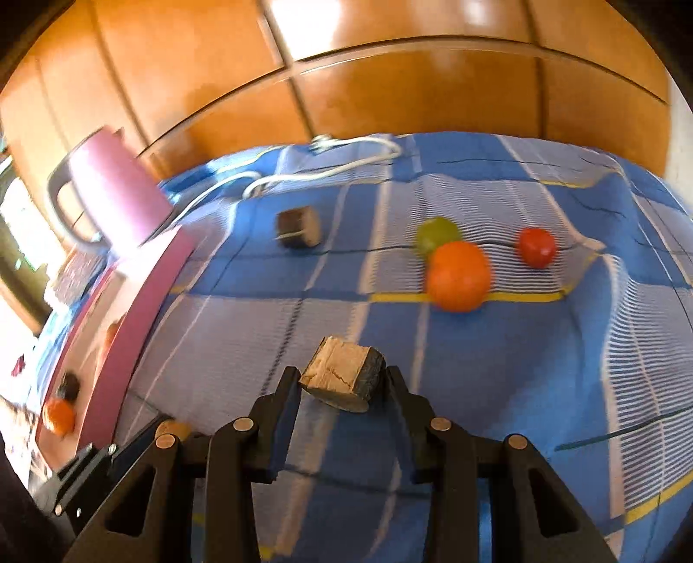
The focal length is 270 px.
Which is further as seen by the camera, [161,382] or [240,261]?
[240,261]

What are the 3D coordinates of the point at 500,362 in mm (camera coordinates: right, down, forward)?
(80, 31, 114)

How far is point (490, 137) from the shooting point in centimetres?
27.7

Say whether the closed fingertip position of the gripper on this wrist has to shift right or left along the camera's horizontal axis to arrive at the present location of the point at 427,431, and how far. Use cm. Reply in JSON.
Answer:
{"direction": "right", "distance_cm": 2.7}

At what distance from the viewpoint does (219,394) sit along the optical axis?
0.470 ft

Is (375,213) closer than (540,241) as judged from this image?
No

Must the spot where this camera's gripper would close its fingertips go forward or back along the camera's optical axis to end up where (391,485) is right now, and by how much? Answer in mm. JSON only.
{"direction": "back", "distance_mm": 38}

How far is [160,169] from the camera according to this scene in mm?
468

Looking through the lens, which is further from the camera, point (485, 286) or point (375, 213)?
point (375, 213)

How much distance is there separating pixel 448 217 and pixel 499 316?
10.2 centimetres

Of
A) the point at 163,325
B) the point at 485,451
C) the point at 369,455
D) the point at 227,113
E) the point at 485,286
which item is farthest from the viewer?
the point at 227,113

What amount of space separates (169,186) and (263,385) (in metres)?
0.556

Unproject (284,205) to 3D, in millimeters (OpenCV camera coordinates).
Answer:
(-60, -102, 264)

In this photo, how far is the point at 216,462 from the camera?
0.058 m

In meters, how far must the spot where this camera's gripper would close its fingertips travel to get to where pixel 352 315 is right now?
0.043

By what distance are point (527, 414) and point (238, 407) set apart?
0.492 feet

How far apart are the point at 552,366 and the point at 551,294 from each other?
2.02 inches

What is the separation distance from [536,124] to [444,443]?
0.475 meters

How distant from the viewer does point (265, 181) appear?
0.894 ft

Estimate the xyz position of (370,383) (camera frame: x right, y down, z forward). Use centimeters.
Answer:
(1.2, 3.4, 10.6)

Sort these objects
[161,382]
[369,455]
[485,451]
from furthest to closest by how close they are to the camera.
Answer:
[161,382] → [369,455] → [485,451]

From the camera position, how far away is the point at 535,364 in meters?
0.106

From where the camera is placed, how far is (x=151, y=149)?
0.423 metres

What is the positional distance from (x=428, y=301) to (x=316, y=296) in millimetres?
74

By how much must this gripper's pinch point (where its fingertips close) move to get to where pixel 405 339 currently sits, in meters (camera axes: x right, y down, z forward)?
(0.034, -0.016, 0.011)

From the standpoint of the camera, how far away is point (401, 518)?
0.261 feet

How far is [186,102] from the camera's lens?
33.8 cm
